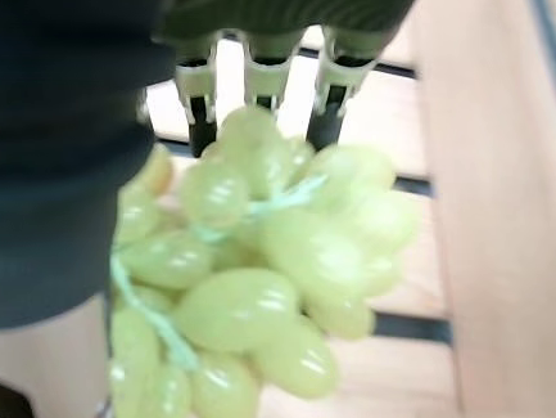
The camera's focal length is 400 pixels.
Query: What's the z-distance of the spot at pixel (271, 197) from the camera? Use mm. Roughly is fine. Answer in a sentence.
Result: The distance from the camera to the spot at pixel (271, 197) is 155 mm.
Query: depth from camera for the spot at pixel (59, 252)
Use mm. Roughly is fine. Answer in a sentence.
Result: The distance from the camera to the spot at pixel (59, 252) comes out to 51 mm.
Query: How far is the spot at pixel (253, 64) located from the spot at pixel (109, 413)? Use mm. Roughly is fine. Answer in a sentence.
Result: Taking depth into account, the spot at pixel (253, 64) and the spot at pixel (109, 413) are 120 mm apart.
